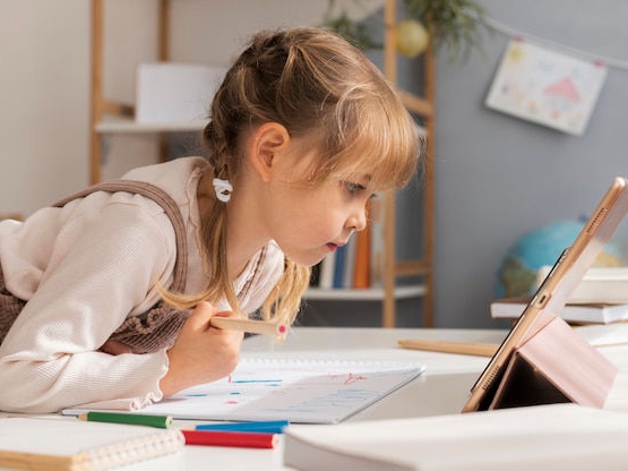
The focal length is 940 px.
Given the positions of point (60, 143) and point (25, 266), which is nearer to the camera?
point (25, 266)

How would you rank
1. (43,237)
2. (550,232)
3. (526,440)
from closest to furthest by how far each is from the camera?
(526,440), (43,237), (550,232)

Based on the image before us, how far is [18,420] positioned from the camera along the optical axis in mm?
682

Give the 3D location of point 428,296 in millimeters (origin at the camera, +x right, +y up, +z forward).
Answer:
(352, -186, 2877)

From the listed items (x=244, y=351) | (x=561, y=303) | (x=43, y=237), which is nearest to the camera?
(x=561, y=303)

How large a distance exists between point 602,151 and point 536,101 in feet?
0.79

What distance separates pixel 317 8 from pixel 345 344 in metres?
1.68

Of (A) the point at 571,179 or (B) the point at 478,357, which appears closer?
(B) the point at 478,357

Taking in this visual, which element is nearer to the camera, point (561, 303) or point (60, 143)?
point (561, 303)

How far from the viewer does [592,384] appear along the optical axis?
2.40 feet

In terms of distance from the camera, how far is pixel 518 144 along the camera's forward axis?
2799 mm

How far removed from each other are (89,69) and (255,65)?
1.83 m

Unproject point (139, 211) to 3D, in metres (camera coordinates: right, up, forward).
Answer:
(-0.16, 0.02, 0.86)

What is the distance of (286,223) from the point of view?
914 mm

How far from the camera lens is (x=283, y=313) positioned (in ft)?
3.74

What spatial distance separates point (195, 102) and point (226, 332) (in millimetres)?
1682

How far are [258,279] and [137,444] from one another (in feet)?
1.83

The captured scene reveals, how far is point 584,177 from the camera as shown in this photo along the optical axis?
275cm

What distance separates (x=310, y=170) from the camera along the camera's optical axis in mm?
893

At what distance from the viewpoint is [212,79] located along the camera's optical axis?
2569 mm

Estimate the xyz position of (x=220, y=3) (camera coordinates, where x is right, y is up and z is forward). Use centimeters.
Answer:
(-28, 70, 284)

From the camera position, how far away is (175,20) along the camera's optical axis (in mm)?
2931

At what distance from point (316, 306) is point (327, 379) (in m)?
2.03
